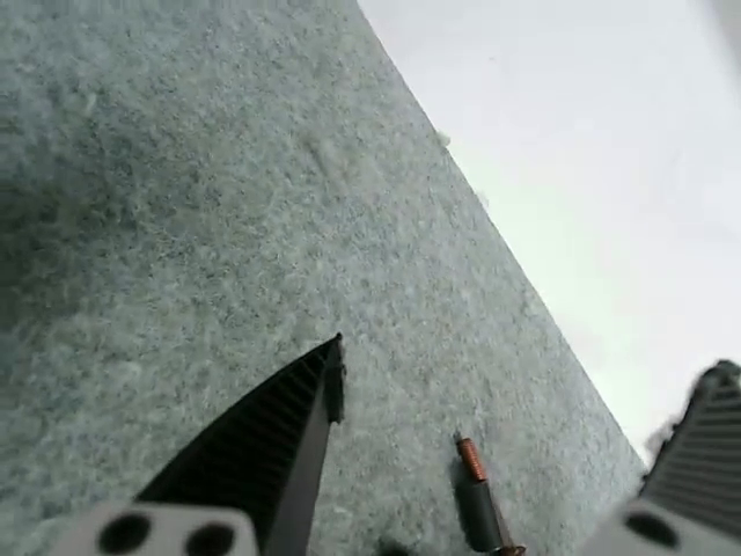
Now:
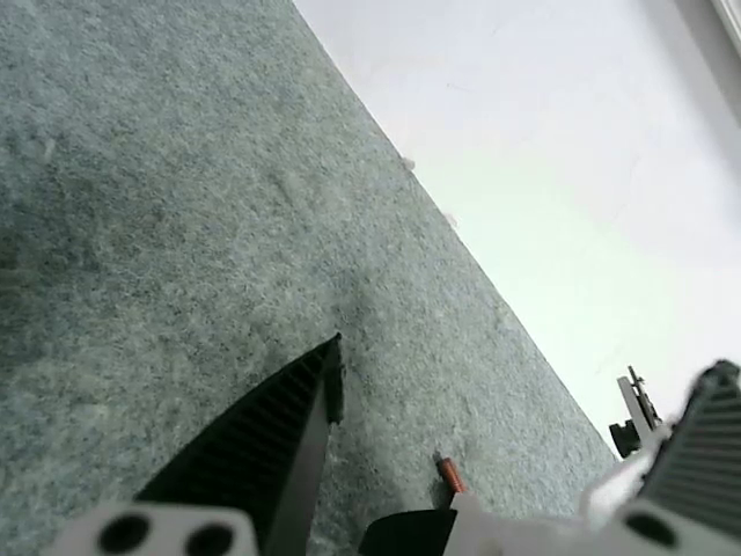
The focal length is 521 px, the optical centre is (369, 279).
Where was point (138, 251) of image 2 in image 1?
[174, 212]
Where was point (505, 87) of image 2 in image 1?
[550, 63]
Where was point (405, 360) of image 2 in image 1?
[431, 338]
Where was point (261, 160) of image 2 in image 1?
[297, 127]
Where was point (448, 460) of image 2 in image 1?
[468, 440]
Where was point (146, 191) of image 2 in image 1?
[183, 152]
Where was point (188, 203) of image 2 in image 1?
[224, 166]
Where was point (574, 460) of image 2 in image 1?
[592, 449]
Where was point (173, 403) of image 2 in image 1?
[203, 365]
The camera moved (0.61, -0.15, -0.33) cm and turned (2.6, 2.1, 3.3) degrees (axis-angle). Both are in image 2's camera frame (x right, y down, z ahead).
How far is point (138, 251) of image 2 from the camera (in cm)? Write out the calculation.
Match in image 1: (174, 212)
Lens distortion: small
Without the rotation = (174, 212) rotated by (-2.6, -2.1, -3.3) degrees = (150, 247)
Disparity in x = 150 - 138 = 12 px
Pixels from centre = 150 - 369 = -219 px
Depth = (focal length * move right - pixels from centre * move ahead) / disparity = (521 * 0.61 - (-219) * (-0.33)) / 12 = (317.81 - 72.27) / 12 = 245.54 / 12 = 20.5 cm
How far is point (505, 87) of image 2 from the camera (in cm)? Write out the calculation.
Match in image 1: (550, 63)
Lens distortion: small
Without the rotation = (550, 63) rotated by (-2.6, -2.1, -3.3) degrees = (514, 83)
Disparity in x = 514 - 505 = 9 px, too small to triangulate
Estimated depth ~ 39.6 cm
